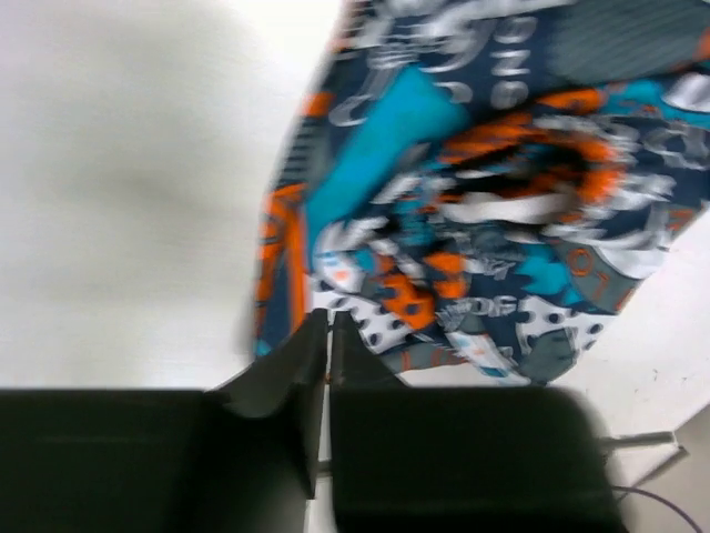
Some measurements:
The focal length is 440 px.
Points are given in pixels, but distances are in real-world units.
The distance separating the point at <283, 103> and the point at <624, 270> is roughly 24.4 cm.
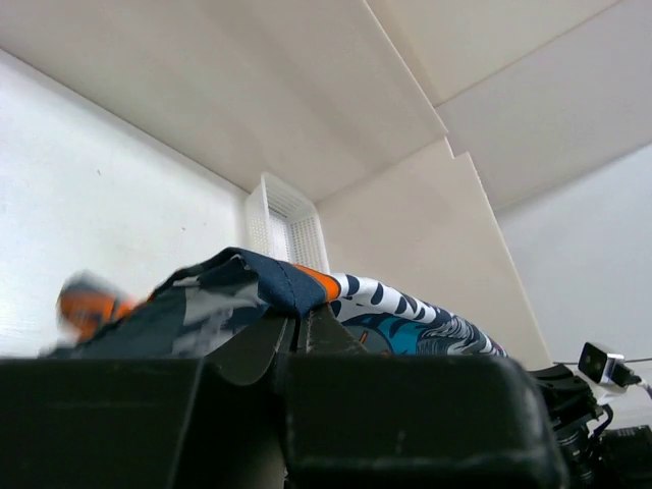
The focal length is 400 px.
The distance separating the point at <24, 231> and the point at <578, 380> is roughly 80.2 cm.
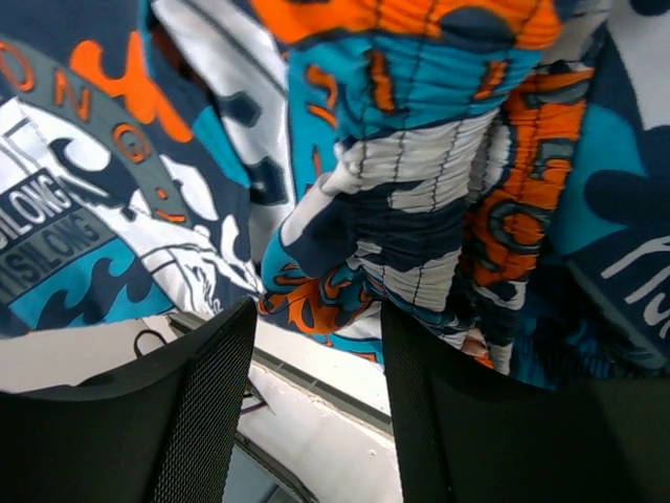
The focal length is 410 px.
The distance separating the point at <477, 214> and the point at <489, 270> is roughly 1.4 cm.
